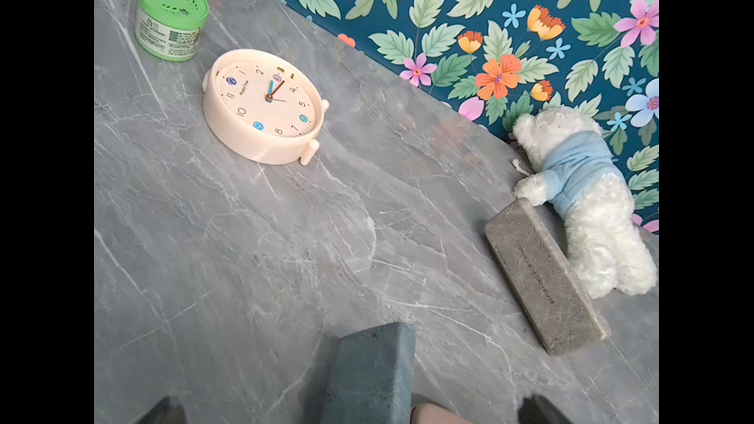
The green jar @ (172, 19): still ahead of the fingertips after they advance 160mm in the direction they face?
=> yes
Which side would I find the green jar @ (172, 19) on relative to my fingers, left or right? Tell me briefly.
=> Left, judging by the image.
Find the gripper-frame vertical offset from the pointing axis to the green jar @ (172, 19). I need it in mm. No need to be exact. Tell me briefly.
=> Looks like 58mm up.
